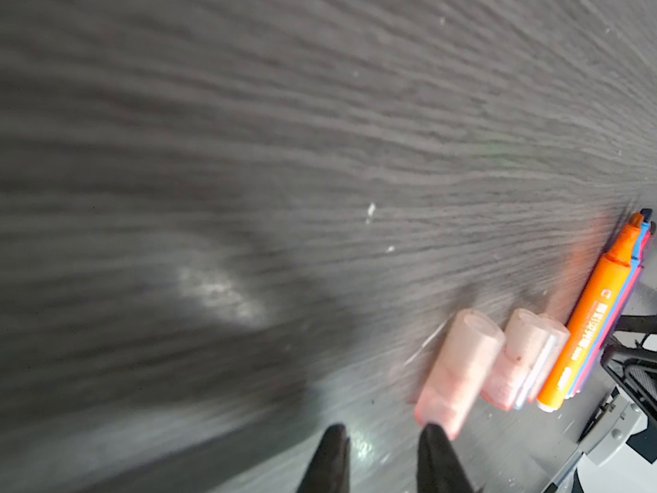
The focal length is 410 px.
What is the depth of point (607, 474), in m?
0.77
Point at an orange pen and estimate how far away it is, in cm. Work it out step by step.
Location: (610, 274)
Edges: (544, 410), (640, 213)
Apparent span = √((640 - 544)² + (410 - 213)²) = 219 px
Real span ≈ 12.1 cm
Distance = focal length × real span / apparent span = 410 × 12.1 / 219 = 22.7 cm
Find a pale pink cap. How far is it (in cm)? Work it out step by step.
Location: (473, 343)
Edges: (435, 361), (482, 383)
Apparent span = √((482 - 435)² + (383 - 361)²) = 52 px
Real span ≈ 1.5 cm
Distance = focal length × real span / apparent span = 410 × 1.5 / 52 = 11.8 cm
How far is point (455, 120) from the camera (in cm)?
8.5
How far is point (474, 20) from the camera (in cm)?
7.6
